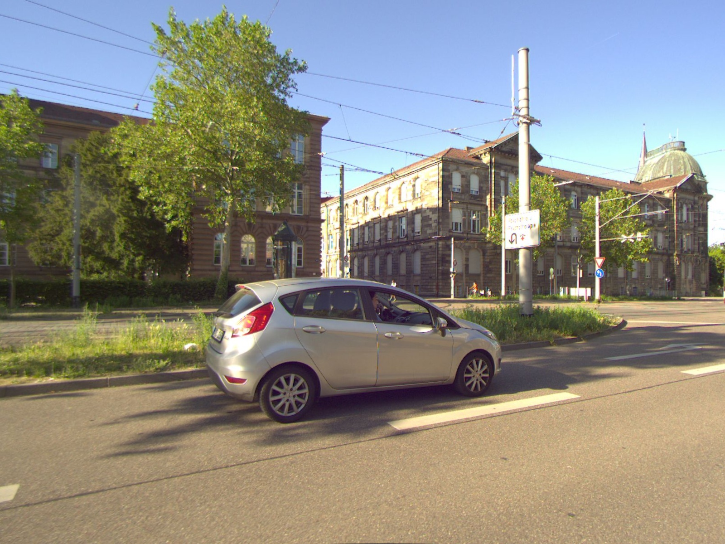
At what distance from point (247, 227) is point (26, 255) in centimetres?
2255

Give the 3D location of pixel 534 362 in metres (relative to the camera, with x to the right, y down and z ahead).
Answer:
(3.02, 1.53, 7.68)

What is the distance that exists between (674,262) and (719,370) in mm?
77509

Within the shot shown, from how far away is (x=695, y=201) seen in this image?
76.4m

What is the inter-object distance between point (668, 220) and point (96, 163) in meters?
78.9

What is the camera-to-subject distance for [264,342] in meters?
4.46

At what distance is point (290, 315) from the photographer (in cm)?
469

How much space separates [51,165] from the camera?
42.0 metres

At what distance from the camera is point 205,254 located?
3794 centimetres

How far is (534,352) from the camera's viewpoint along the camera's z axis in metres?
8.74

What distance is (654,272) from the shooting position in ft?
230

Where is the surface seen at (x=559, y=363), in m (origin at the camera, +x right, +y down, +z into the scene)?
(3.43, 1.53, 7.57)

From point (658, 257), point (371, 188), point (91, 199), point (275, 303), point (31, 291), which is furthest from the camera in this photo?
point (658, 257)

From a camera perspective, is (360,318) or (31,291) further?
(31,291)

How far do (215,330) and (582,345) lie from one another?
8.43 meters

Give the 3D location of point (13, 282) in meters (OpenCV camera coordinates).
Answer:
(-17.98, 0.50, 24.03)

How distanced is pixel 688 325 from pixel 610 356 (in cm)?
826

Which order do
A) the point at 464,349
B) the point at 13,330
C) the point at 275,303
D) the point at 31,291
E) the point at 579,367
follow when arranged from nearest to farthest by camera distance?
the point at 275,303 < the point at 464,349 < the point at 579,367 < the point at 13,330 < the point at 31,291

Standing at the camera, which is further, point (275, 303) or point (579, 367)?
point (579, 367)

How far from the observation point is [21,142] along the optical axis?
22.2 m

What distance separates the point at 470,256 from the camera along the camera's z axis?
172ft

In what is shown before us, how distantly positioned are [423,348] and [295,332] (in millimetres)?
1607

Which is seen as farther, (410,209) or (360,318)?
(410,209)
